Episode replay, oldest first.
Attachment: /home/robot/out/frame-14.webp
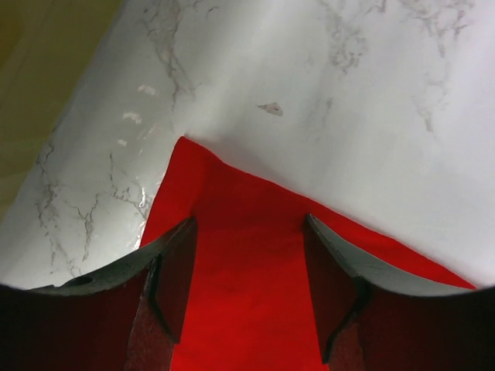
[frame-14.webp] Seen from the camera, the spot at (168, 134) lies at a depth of 5.8 inches.
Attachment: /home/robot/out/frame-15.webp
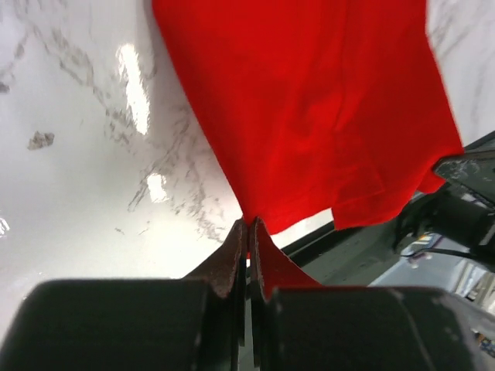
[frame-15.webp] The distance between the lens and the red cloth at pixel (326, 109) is 9.2 inches.
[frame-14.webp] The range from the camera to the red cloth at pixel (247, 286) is 6.4 inches.
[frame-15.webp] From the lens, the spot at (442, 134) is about 8.7 inches away.
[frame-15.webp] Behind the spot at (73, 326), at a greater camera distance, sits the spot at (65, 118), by 4.1 inches.
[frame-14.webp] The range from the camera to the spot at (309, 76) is 5.6 inches.
